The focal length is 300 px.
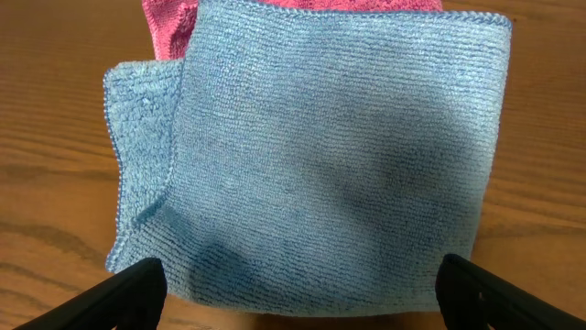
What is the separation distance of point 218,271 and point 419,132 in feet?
0.326

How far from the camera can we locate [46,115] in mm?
240

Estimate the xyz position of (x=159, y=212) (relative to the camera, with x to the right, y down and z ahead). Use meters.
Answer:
(-0.058, 0.020, 0.127)

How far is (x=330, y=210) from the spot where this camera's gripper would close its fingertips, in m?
0.040

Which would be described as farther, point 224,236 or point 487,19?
point 224,236

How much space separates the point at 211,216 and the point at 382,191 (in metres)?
0.077

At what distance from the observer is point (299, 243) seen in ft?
0.423

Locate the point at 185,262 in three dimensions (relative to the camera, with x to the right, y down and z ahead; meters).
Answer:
(-0.044, 0.039, 0.118)

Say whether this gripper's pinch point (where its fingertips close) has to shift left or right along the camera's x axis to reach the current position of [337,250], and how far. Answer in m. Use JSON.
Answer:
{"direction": "right", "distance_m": 0.019}

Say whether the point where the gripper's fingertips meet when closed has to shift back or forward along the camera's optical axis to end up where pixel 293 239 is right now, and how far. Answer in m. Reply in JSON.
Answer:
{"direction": "forward", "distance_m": 0.034}

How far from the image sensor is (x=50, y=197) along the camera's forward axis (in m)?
0.207

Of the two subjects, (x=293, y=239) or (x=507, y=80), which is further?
(x=507, y=80)

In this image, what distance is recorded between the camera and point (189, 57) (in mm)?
127

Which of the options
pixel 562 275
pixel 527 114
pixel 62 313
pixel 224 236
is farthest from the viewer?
pixel 527 114

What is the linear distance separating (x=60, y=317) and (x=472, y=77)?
0.139 metres

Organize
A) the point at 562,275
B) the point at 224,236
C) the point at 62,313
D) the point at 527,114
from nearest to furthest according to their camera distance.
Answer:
1. the point at 62,313
2. the point at 224,236
3. the point at 562,275
4. the point at 527,114

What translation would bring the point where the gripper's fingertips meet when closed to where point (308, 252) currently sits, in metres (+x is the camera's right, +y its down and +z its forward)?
(0.007, 0.003, 0.032)

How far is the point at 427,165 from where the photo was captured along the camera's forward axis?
118 millimetres

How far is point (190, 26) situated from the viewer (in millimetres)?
167

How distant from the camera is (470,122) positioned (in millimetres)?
112

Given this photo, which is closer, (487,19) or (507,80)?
(487,19)

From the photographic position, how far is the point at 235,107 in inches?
4.97

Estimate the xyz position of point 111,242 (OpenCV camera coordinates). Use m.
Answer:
(-0.118, 0.049, 0.190)

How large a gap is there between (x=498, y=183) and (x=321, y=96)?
0.144 m

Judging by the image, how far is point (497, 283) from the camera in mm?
72

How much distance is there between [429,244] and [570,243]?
11.5 cm

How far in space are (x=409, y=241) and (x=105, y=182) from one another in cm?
20.1
